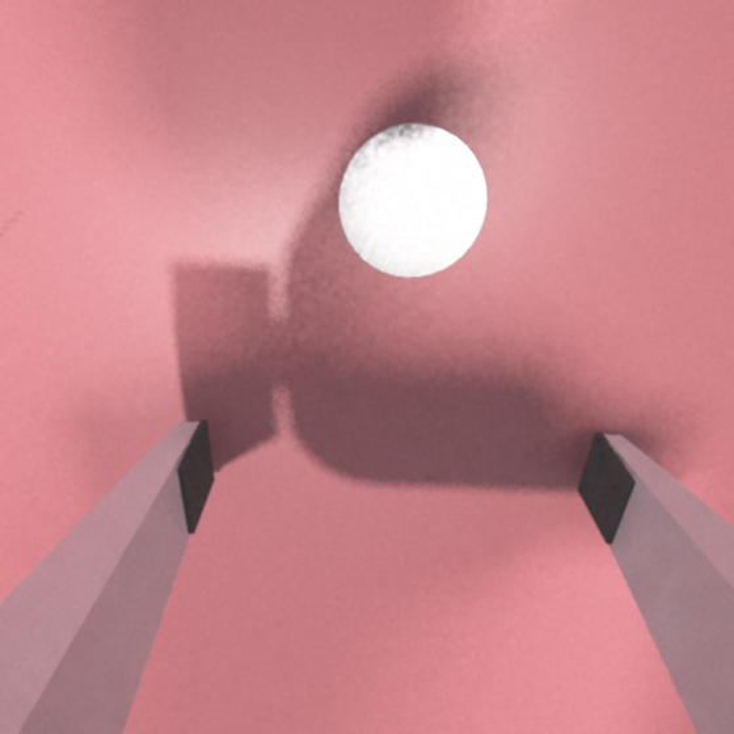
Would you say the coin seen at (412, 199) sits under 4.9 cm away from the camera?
No.
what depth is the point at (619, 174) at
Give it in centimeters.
7.8 cm.
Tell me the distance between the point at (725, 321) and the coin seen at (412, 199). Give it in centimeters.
5.9 cm.
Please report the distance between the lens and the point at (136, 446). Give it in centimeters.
10.1 cm.
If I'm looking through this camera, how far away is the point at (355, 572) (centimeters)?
11.6 cm.
